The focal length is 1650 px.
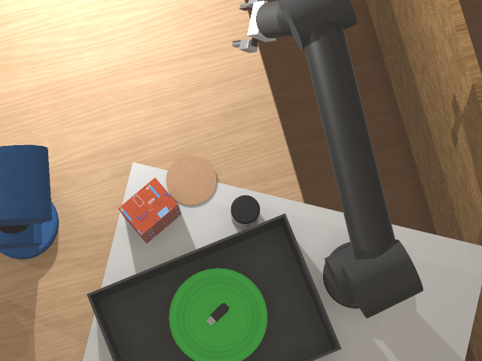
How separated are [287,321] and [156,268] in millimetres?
299

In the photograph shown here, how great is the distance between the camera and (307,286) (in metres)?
3.07

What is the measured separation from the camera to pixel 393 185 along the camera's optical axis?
157.01 inches

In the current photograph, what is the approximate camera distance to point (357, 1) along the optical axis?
13.266 ft

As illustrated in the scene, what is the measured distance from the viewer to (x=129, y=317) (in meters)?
3.08

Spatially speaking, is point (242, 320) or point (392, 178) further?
point (392, 178)

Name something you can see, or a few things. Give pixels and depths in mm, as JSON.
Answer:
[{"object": "plug", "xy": [218, 313], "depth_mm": 3070}, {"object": "box", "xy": [151, 210], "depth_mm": 2939}]

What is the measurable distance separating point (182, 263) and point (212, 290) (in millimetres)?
84

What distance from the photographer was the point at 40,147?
2.54 m

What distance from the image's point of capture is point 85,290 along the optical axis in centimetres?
309.1

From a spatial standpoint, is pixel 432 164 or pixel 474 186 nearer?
pixel 474 186

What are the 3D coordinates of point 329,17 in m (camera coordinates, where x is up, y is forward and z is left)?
(0.274, 2.777, -0.149)

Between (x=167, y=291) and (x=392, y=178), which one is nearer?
(x=167, y=291)

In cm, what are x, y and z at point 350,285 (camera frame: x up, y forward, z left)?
(-17.2, 269.9, -17.9)

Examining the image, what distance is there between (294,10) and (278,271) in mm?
557

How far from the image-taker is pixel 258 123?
3.13m

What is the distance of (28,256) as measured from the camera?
306.7 centimetres

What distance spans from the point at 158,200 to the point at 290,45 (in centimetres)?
117.9
